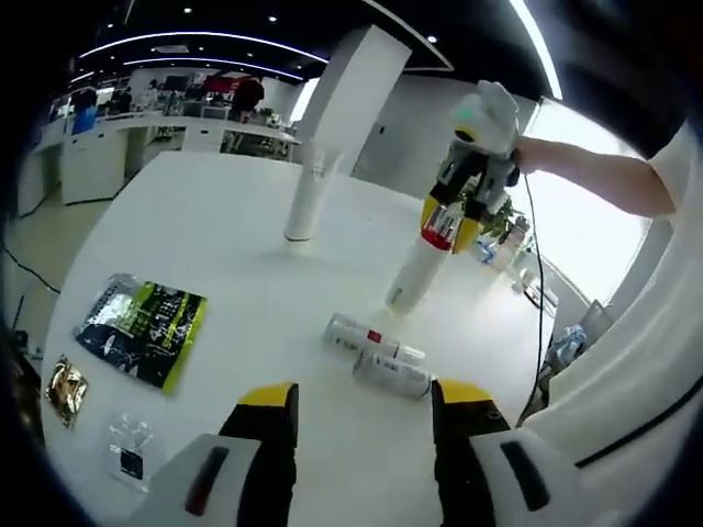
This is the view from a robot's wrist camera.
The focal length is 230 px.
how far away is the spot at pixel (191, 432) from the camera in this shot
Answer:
approximately 0.11 m
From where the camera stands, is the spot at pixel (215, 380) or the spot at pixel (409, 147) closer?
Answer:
the spot at pixel (215, 380)
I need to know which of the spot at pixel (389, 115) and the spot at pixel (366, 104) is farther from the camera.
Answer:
the spot at pixel (389, 115)
